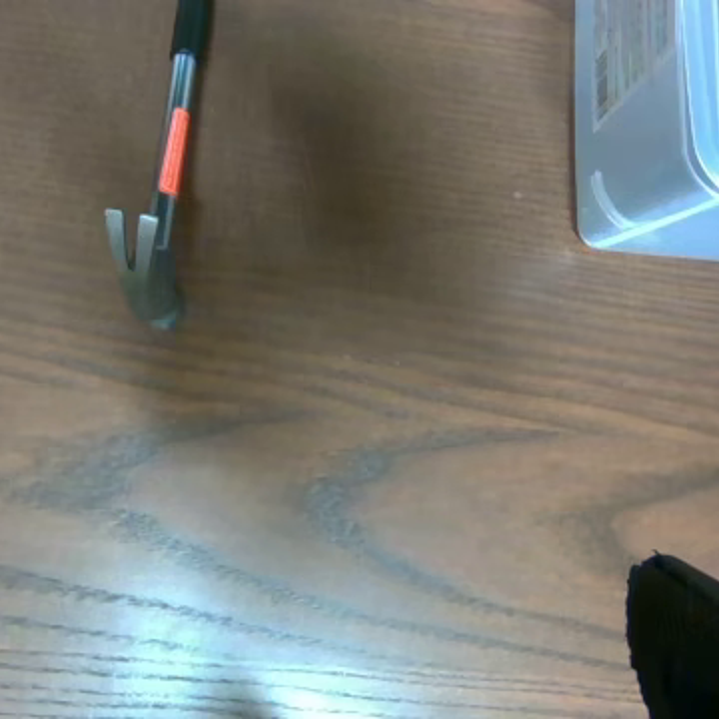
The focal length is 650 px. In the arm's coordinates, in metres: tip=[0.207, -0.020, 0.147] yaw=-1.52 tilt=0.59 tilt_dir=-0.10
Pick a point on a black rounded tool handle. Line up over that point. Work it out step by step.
Black rounded tool handle: pixel (186, 46)
Where the gripper would land: (266, 498)
Offset right in the picture ~ -0.034 m
Offset up in the picture ~ 0.174 m
Picture right, in the arm's axes = (cos(yaw), sin(yaw)) = (cos(-1.52), sin(-1.52)) = (0.051, -0.999)
Picture up, in the arm's axes = (-sin(yaw), cos(yaw)) = (0.999, 0.051)
Move = offset right * picture right + offset up * picture up = -0.034 * (0.051, -0.999) + 0.174 * (0.999, 0.051) = (0.172, 0.043) m
New position = tip + move = (0.207, -0.020) + (0.172, 0.043) = (0.379, 0.023) m
Distance to move = sqrt(0.172**2 + 0.043**2) = 0.177 m
Lined up already (within 0.02 m)? 0.177 >= 0.02, so no
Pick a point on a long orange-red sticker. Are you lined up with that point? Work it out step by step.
Long orange-red sticker: pixel (176, 142)
Where the gripper would land: (266, 498)
Offset right in the picture ~ -0.035 m
Offset up in the picture ~ 0.131 m
Picture right, in the arm's axes = (cos(yaw), sin(yaw)) = (cos(-1.52), sin(-1.52)) = (0.051, -0.999)
Picture up, in the arm's axes = (-sin(yaw), cos(yaw)) = (0.999, 0.051)
Move = offset right * picture right + offset up * picture up = -0.035 * (0.051, -0.999) + 0.131 * (0.999, 0.051) = (0.129, 0.042) m
New position = tip + move = (0.207, -0.020) + (0.129, 0.042) = (0.336, 0.022) m
Distance to move = sqrt(0.129**2 + 0.042**2) = 0.136 m
Lined up (within 0.02 m)? 0.136 >= 0.02, so no
